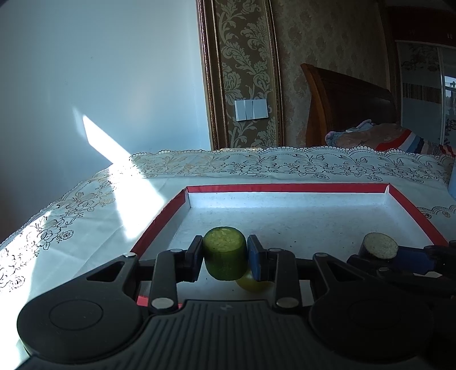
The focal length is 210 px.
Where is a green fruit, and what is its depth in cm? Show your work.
Pixel: (224, 244)
Edges: (222, 226), (228, 280)
Apparent size = sqrt((228 - 222)**2 + (280 - 226)**2) = 54 px
Physical size ~ 3.9 cm
Depth = focal length * physical size / apparent size = 210 * 3.9 / 54 = 15.2 cm
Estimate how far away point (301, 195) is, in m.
0.28
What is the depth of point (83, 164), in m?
0.68
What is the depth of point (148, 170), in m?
0.52
